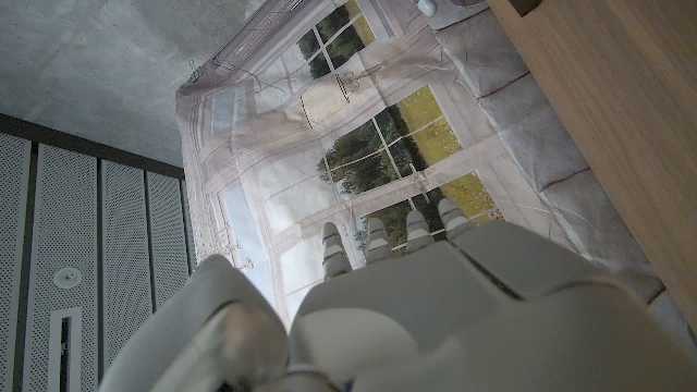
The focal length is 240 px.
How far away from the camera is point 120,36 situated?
829 millimetres

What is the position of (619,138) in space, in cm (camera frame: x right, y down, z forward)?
(35.5, -7.5, 31.3)

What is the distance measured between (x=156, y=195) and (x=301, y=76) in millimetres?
1172

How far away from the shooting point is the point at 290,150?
0.57 meters

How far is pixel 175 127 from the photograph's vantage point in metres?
1.24

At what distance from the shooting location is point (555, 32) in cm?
34.4

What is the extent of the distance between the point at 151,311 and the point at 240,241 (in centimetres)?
94.1

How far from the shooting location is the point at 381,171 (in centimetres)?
48.9

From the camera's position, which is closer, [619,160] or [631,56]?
[631,56]

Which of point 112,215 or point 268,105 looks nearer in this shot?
point 268,105

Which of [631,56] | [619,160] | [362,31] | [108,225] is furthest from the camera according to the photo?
[108,225]

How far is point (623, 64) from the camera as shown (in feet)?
0.89

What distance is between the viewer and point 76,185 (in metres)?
1.05

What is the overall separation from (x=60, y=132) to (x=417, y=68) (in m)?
1.50

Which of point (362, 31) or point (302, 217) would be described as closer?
point (302, 217)

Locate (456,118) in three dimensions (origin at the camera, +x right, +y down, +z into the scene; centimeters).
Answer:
(22.0, -15.0, 47.0)

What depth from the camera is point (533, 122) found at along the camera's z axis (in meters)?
0.42

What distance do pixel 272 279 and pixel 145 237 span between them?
1.11 metres

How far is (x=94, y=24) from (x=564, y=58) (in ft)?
4.07

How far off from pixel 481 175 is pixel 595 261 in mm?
189

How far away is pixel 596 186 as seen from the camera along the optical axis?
0.38 metres

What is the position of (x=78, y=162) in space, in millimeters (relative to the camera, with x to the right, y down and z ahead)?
(-1184, -163, 1088)

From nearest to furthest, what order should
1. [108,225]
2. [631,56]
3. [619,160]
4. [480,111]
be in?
[631,56] < [619,160] < [480,111] < [108,225]
